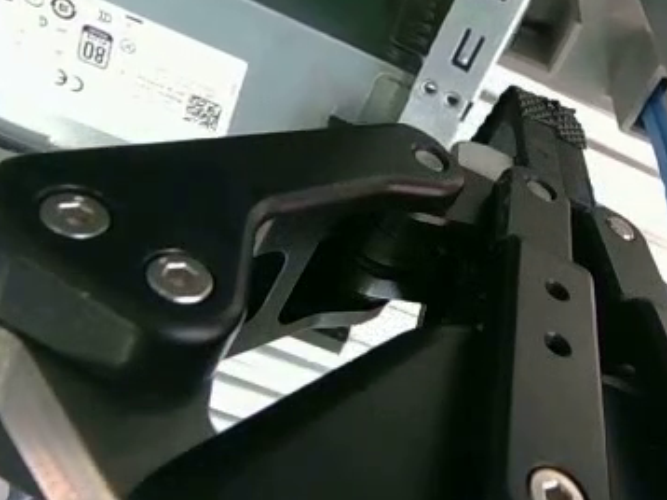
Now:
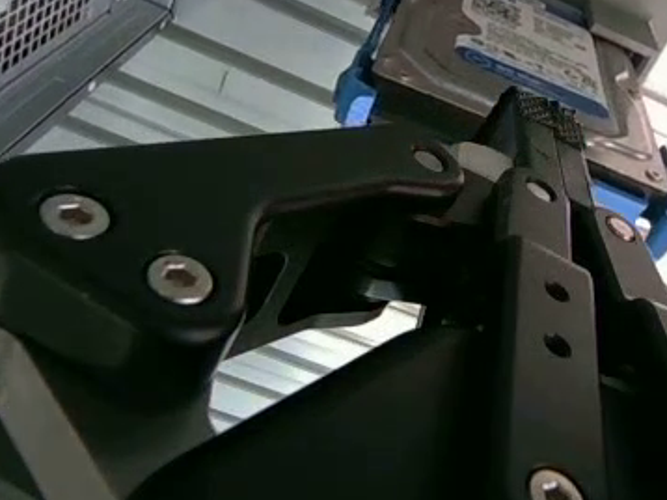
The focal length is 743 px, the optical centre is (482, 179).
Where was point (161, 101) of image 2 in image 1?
hidden
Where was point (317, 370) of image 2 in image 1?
hidden
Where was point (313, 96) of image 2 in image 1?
hidden
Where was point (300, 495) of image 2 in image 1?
on the gripper
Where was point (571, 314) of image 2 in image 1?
on the gripper
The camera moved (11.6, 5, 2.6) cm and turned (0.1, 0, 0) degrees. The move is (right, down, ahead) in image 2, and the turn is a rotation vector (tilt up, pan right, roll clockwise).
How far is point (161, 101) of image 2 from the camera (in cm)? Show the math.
Same point in image 1: hidden, so can't triangulate
Depth: about 40.2 cm
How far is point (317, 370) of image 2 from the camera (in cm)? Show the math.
Same point in image 1: hidden, so can't triangulate
Depth: about 50.7 cm
